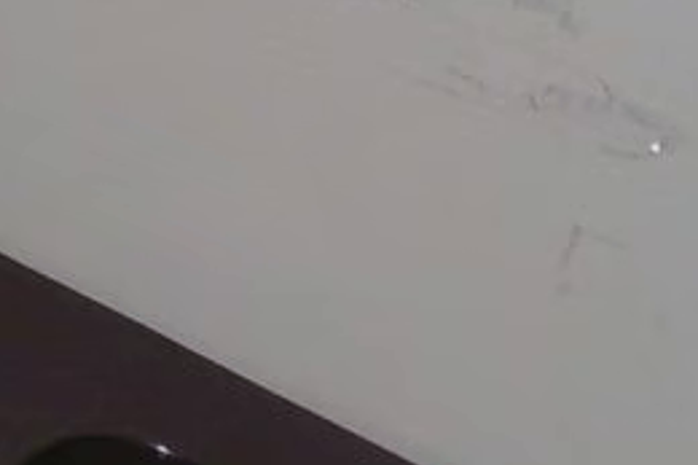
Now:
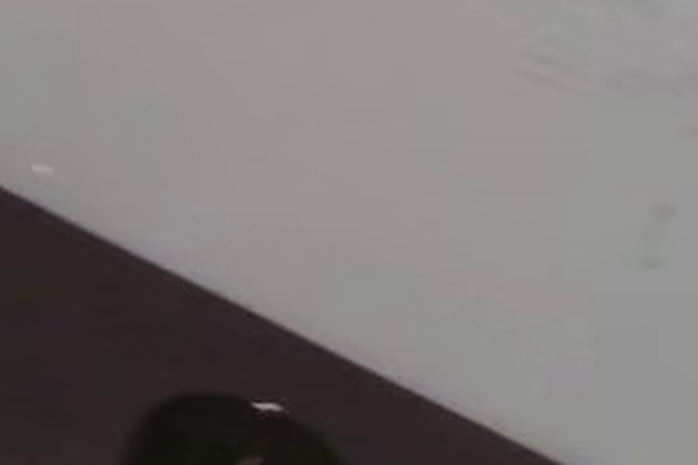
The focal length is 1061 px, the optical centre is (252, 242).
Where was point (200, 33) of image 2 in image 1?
[98, 34]
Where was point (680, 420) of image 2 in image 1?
[588, 447]
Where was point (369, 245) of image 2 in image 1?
[274, 262]
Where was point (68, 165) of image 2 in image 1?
out of view
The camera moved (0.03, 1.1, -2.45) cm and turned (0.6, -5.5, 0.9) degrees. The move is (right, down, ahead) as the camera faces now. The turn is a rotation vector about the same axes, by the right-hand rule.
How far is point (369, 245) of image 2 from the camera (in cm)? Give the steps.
In image 1: (274, 262)
Lens distortion: small
Without the rotation = (274, 262) rotated by (-0.6, 5.5, -0.9) degrees = (377, 272)
Disparity in y = 272 - 245 = 27 px
Pixels from centre = 272 - 242 = 30 px
Depth = (focal length * move down - pixels from centre * move ahead) / disparity = (1061 * 1.1 - 30 * (-2.45)) / 27 = (1167.1 - (-73.5)) / 27 = 1240.6 / 27 = 45.9 cm
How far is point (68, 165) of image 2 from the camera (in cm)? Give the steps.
In image 1: out of view, so can't triangulate
Depth ≈ 50.5 cm
